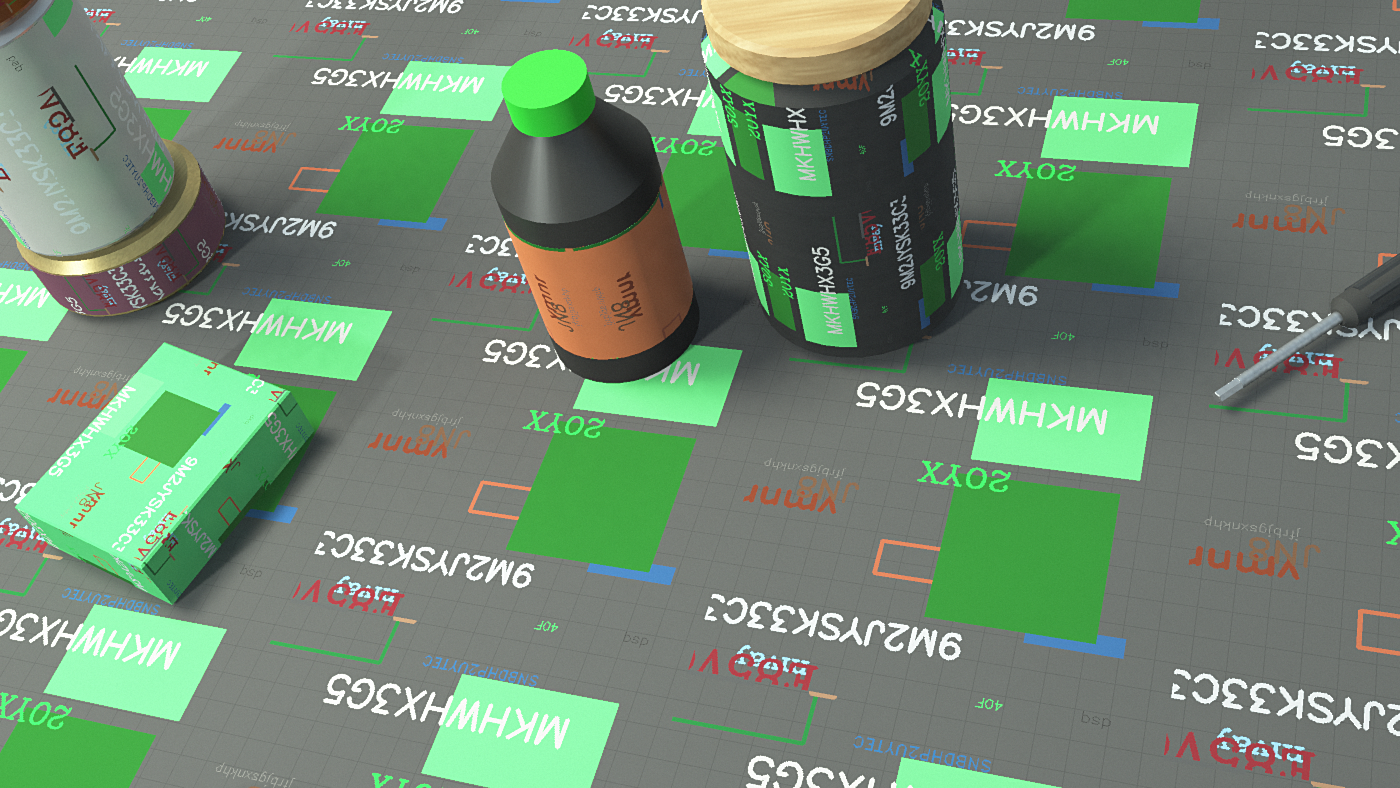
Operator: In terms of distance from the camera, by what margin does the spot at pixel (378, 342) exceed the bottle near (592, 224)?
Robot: Approx. 10.5 cm.
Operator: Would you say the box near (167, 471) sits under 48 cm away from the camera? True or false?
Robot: False.
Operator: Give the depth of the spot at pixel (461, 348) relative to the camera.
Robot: Approx. 64.7 cm.
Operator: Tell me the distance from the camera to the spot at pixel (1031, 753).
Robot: Approx. 49.5 cm.
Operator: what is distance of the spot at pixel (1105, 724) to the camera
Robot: Approx. 49.6 cm.
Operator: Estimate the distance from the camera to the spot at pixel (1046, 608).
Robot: Approx. 52.5 cm.
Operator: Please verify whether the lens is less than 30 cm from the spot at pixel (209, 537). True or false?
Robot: False.
